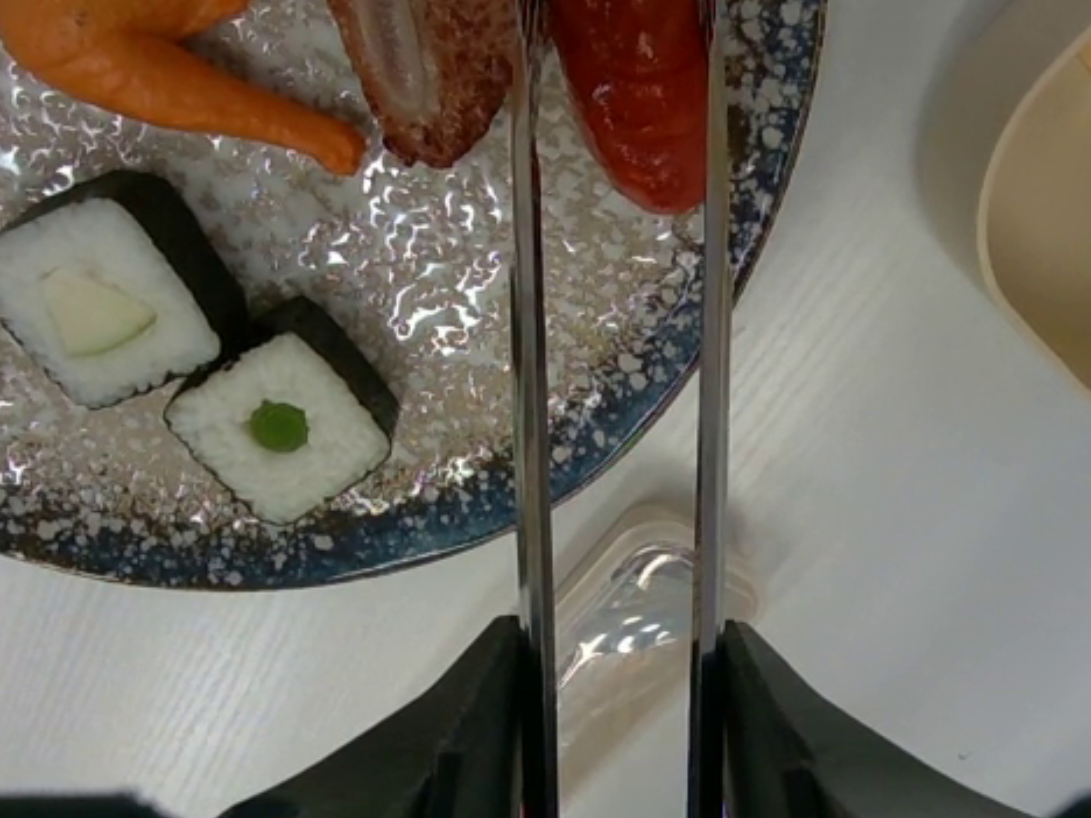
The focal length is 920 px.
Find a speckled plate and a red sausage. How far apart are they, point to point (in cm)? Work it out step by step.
Speckled plate: pixel (50, 481), depth ≈ 23.7 cm
Red sausage: pixel (625, 8), depth ≈ 16.6 cm
Difference across the image ≈ 17.3 cm
Depth difference = 23.7 - 16.6 = 7.1 cm
Total distance = sqrt(difference across the image^2 + depth difference^2) = sqrt(17.3^2 + 7.1^2) = 18.7 cm
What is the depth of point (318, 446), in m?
0.22
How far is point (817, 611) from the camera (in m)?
0.31
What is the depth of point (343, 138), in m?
0.19
